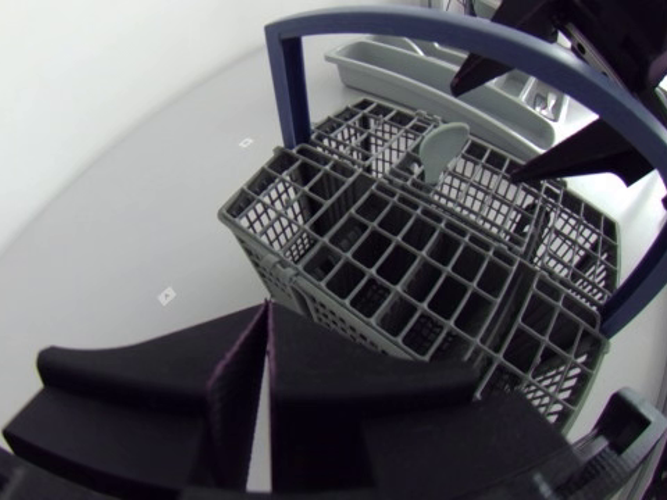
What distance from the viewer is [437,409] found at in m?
0.042

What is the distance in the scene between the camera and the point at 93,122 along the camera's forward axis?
0.416 metres

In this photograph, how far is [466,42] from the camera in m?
0.078

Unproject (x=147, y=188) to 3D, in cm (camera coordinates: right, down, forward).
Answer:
(-25.5, -8.4, 37.6)

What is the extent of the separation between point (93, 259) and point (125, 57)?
1.247 feet

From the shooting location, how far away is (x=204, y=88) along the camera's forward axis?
528mm

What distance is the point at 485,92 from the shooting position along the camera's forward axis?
364 mm

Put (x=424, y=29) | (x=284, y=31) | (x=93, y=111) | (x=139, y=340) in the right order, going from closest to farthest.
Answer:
(x=424, y=29) → (x=284, y=31) → (x=139, y=340) → (x=93, y=111)

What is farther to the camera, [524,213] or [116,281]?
[116,281]

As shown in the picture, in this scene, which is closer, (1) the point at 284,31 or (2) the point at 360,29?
(2) the point at 360,29

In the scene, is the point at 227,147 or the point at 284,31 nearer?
the point at 284,31

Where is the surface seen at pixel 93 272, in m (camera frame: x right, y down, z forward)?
(-0.290, 0.034, 0.304)

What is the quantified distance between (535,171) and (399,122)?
0.116 m

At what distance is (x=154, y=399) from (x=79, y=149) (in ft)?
2.015

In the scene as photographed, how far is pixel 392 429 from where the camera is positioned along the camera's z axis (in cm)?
3.9

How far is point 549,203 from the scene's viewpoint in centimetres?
15.5

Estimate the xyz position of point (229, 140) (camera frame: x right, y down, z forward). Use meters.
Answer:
(-0.144, -0.155, 0.411)

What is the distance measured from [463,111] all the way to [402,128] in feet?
0.660

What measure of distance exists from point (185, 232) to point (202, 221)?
23 mm

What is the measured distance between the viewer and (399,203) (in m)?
0.163

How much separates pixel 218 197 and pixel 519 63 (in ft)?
1.108

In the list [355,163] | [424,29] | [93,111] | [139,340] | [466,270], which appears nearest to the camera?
[424,29]

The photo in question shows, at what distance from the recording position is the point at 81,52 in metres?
0.321
